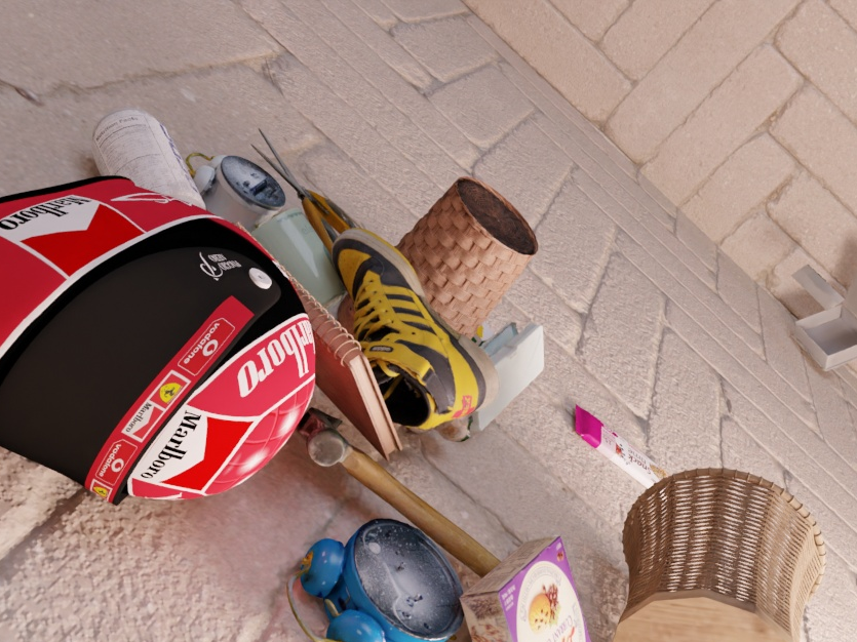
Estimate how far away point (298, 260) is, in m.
0.981
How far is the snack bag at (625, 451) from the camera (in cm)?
134.8
